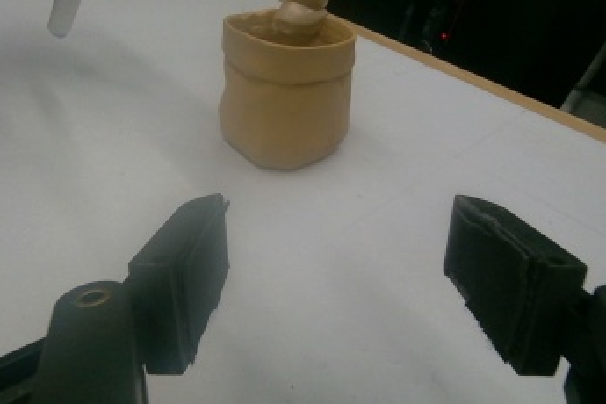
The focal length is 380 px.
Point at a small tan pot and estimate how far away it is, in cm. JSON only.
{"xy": [287, 81], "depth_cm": 20.0}
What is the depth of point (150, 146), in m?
0.24
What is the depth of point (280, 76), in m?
0.20
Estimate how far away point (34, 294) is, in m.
0.15
